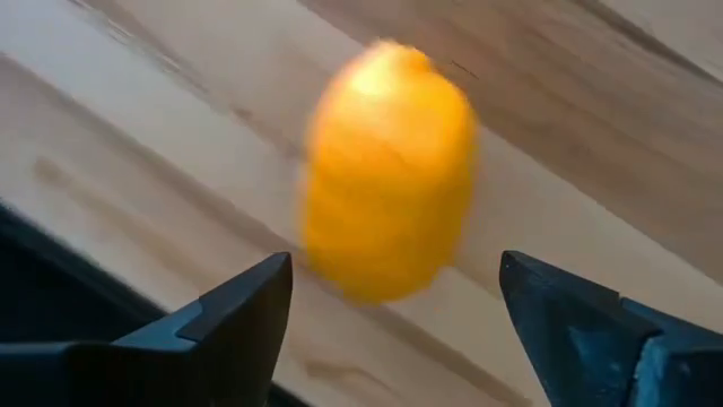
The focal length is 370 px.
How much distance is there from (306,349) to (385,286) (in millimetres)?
122

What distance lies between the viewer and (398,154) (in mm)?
82

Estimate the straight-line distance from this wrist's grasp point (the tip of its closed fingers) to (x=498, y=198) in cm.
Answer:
4.8

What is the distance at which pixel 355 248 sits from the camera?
9.3cm

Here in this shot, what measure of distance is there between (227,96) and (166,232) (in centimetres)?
8.6

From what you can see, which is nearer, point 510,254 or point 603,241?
point 510,254

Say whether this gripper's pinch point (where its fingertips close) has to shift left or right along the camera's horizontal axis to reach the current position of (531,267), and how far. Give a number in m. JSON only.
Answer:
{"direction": "right", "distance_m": 0.030}

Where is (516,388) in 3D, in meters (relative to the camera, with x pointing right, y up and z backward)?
(0.070, -0.086, -0.171)

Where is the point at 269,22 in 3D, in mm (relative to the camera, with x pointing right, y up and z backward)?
(-34, 63, -126)

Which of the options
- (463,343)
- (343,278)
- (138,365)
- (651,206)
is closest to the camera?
(138,365)

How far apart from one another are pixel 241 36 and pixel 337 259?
0.296 ft

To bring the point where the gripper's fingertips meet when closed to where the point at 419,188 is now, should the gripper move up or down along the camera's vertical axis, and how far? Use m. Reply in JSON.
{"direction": "up", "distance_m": 0.022}

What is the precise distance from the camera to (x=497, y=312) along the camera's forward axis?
15.4 cm

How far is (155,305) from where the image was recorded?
0.218 m

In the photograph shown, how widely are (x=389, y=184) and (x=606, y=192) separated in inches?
3.28

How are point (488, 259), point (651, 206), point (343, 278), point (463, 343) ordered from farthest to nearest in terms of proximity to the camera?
point (463, 343) → point (488, 259) → point (651, 206) → point (343, 278)

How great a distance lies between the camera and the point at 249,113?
0.144 metres

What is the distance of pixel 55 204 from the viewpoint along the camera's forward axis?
20.0 centimetres

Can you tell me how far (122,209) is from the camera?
0.617 ft

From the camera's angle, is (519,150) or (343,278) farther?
(519,150)

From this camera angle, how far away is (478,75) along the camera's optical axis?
116 mm

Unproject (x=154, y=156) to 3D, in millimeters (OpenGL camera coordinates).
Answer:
(-98, 22, -166)

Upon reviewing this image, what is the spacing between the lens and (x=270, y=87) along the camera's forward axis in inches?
5.37

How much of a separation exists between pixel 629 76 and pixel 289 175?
0.395 feet

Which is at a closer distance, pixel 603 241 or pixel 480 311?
pixel 603 241

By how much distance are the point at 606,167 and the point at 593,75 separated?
3.0 centimetres

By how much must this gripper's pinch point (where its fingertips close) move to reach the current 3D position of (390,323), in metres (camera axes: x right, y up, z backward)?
(0.000, -0.038, -0.065)
